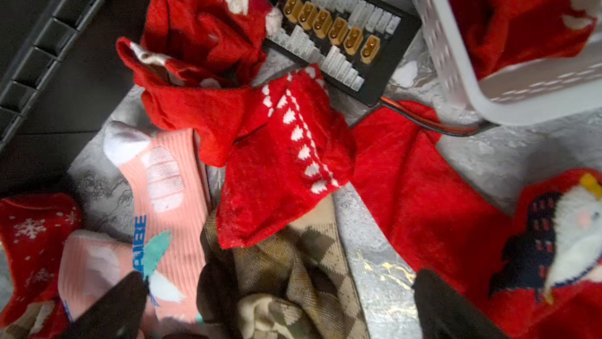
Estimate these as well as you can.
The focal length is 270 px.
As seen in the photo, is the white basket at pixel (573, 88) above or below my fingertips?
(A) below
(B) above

(B) above

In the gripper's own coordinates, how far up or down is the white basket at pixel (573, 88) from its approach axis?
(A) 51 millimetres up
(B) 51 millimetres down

(A) 51 millimetres up

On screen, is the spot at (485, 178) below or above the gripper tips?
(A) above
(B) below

(A) above

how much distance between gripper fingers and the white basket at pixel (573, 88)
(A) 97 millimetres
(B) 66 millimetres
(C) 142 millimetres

(C) 142 millimetres

